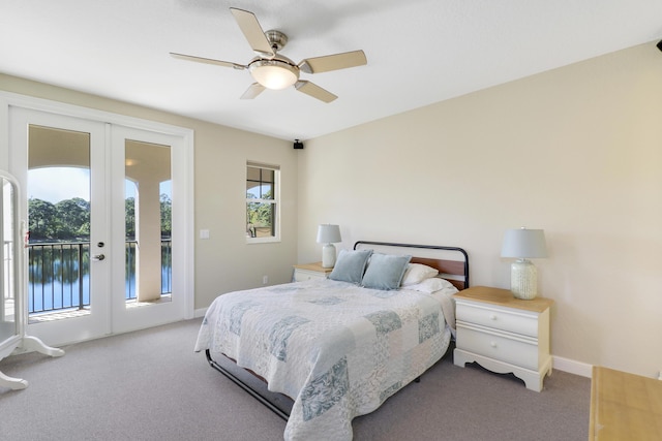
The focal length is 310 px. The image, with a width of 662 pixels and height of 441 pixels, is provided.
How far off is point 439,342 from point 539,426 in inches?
35.0

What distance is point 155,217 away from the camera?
12.8 ft

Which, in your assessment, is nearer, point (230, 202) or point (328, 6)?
point (328, 6)

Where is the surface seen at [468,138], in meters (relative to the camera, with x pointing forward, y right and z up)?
(3.38, 1.48, 0.88)

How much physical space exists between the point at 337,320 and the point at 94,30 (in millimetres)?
2699

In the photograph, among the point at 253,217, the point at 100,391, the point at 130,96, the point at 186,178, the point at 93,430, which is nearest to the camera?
the point at 93,430

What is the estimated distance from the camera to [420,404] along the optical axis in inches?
89.6

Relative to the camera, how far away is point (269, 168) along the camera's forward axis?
5.09 m

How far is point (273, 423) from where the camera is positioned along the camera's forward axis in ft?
6.75

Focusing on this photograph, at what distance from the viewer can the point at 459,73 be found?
114 inches

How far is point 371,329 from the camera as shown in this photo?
7.10 feet

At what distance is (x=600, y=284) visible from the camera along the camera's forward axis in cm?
261

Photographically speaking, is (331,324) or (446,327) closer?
(331,324)

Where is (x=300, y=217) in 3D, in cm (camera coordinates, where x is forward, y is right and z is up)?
(540, -53, 5)

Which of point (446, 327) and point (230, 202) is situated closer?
point (446, 327)

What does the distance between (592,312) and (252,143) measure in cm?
450

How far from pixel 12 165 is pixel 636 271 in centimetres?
559

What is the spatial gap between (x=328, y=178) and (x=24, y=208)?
354 cm

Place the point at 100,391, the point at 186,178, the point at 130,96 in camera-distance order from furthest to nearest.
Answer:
the point at 186,178
the point at 130,96
the point at 100,391

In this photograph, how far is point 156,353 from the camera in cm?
311

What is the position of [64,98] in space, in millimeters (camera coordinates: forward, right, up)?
(3238, -2761, 1265)

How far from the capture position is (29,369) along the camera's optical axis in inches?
109

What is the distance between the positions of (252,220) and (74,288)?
7.59ft
